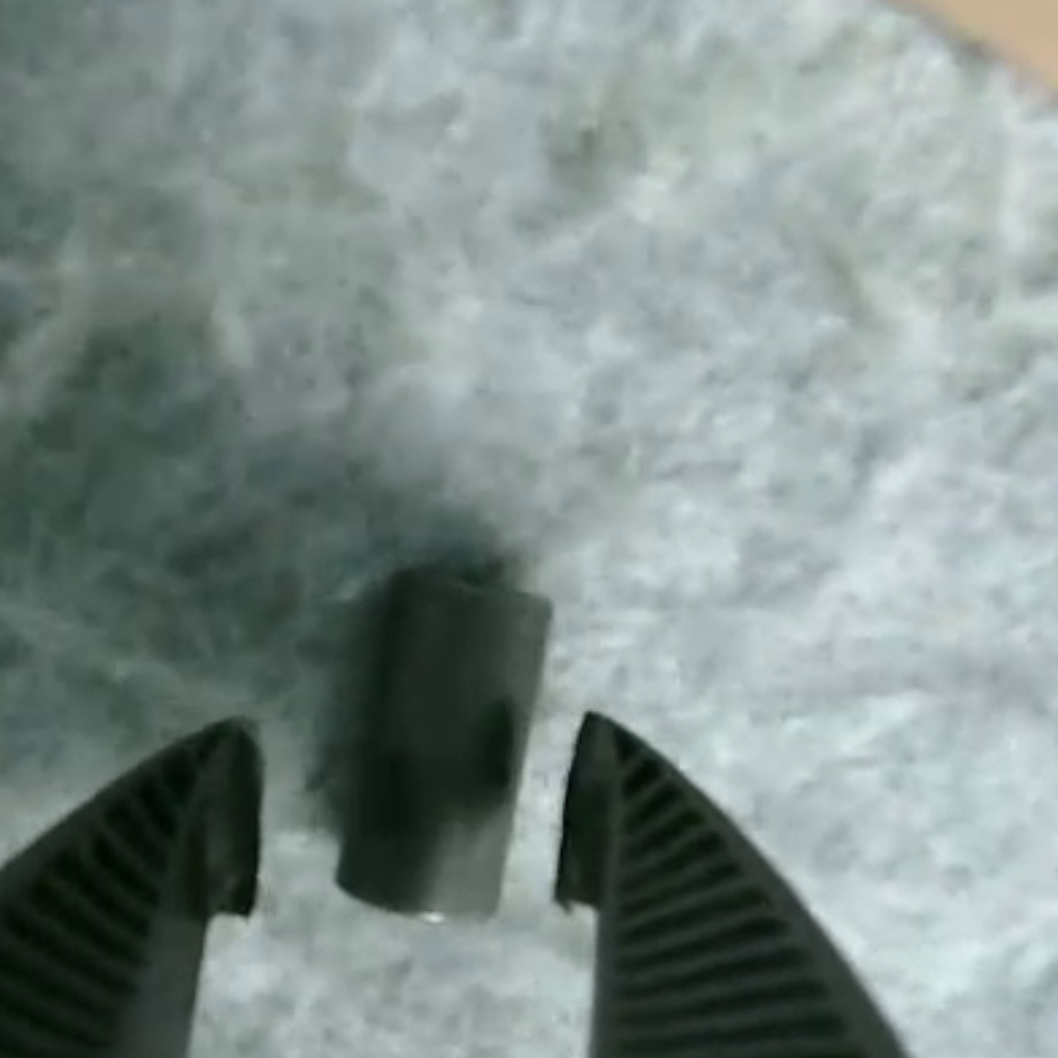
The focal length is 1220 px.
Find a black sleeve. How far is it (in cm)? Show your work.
Position in the image: (439, 740)
Endpoints: (405, 914), (467, 582)
Size in pixels = sqrt((467 - 405)^2 + (914 - 582)^2) = 338 px
Real size: about 3.4 cm
Depth = focal length * real size / size in pixels = 1220 * 3.4 / 338 = 12.3 cm
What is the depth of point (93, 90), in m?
0.13
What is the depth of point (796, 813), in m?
0.14
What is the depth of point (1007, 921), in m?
0.14
